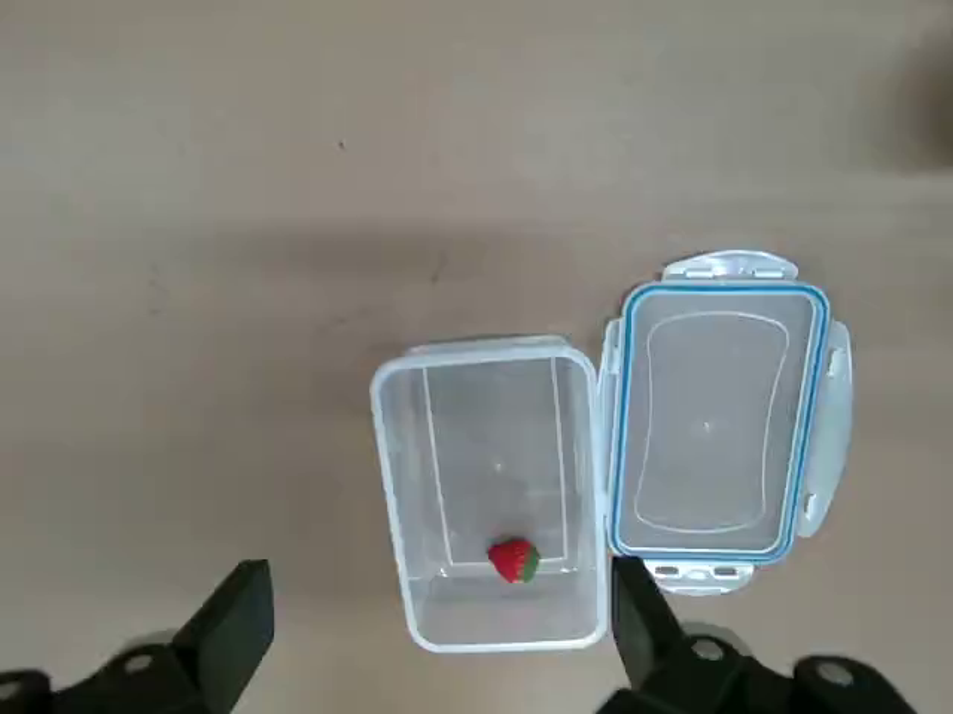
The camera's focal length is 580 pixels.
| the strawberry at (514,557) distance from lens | 416 mm |
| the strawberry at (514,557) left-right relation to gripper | right |
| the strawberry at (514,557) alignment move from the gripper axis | 34 mm to the right and 118 mm down |
